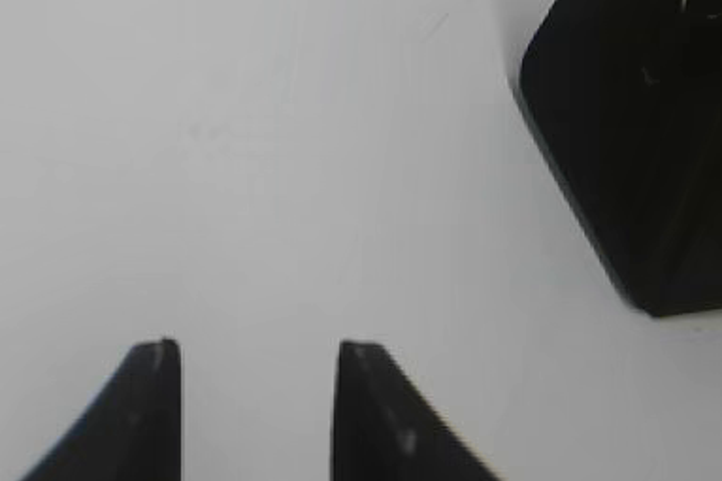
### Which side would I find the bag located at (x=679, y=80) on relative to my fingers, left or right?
Right.

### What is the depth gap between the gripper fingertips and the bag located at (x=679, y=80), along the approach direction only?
0.241 m.

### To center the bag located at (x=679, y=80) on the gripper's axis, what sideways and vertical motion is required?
0.163 m right, 0.025 m down.

